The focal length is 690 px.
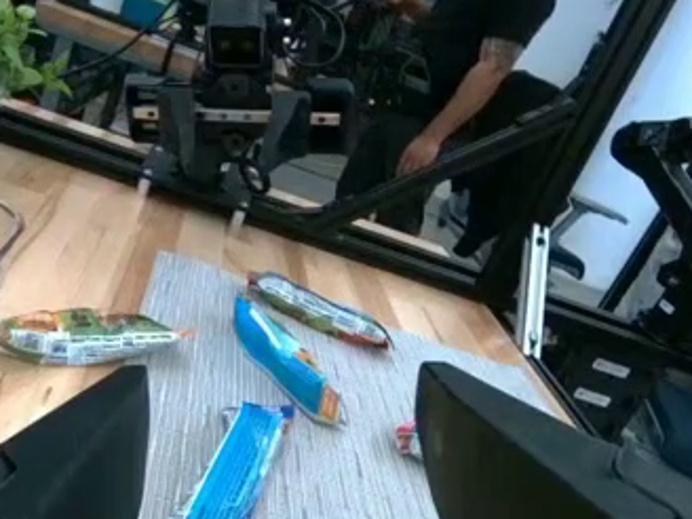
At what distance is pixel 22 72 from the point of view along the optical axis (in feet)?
1.823

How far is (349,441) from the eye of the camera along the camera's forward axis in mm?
447

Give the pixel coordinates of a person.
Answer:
(473, 20)

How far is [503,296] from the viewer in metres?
0.837

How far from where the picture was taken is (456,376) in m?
0.104

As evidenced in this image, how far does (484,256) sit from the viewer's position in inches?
35.21

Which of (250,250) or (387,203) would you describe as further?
(387,203)

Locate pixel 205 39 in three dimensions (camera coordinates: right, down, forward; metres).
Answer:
(-0.112, -0.175, 0.535)

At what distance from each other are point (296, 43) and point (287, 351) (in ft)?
0.881

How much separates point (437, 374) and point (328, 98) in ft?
1.588

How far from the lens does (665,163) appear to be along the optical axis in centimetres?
105.3

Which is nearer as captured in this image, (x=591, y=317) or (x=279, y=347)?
(x=279, y=347)

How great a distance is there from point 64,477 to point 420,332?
2.059 feet

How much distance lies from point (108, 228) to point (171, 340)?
20.3 cm

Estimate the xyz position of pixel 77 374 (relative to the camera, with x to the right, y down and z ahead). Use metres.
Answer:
(-0.158, 0.068, 0.380)

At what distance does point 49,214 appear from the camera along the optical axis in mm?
561

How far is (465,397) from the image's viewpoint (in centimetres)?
9.4

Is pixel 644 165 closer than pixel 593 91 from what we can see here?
No
